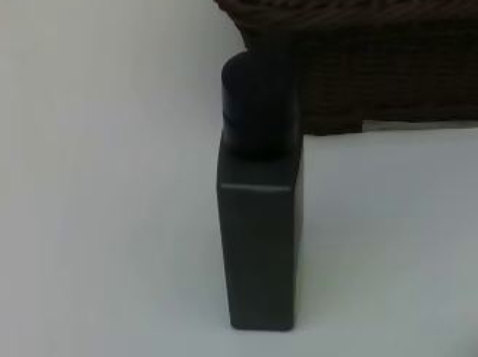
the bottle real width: 35 mm.
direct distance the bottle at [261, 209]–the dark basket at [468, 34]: 185 mm.
